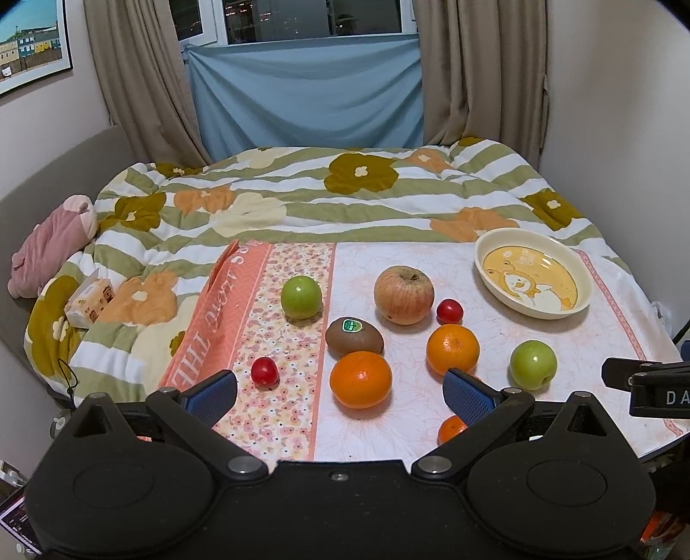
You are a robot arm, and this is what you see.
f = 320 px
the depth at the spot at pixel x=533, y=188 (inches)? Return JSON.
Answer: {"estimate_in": 39.2}
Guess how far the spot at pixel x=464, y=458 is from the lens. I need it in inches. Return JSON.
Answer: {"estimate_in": 2.5}
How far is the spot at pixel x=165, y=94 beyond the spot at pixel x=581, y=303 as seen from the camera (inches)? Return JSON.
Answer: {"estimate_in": 30.0}
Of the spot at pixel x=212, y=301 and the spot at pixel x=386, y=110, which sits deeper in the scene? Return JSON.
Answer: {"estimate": "spot at pixel x=386, y=110"}
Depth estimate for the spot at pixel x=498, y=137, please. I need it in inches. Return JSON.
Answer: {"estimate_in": 49.5}
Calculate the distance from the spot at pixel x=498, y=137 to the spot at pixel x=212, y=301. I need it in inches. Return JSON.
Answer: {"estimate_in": 58.1}
